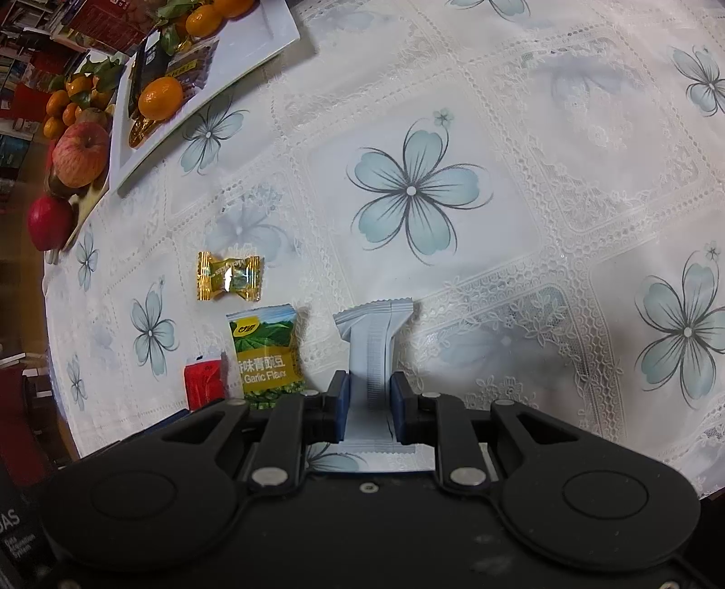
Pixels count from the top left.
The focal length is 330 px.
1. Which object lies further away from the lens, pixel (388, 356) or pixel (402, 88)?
pixel (402, 88)
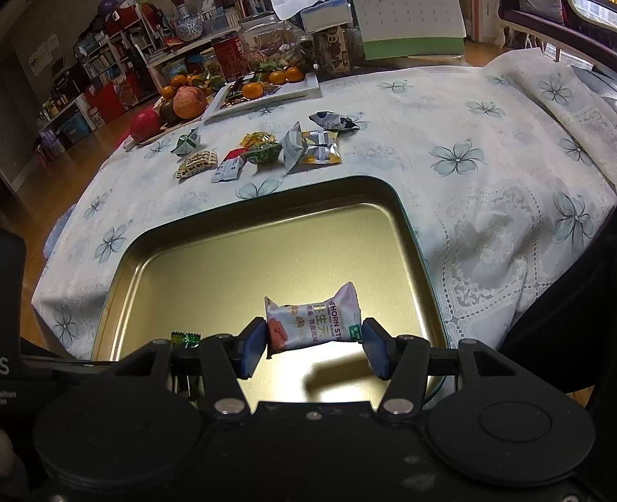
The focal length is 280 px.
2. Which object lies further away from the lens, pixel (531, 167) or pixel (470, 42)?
pixel (470, 42)
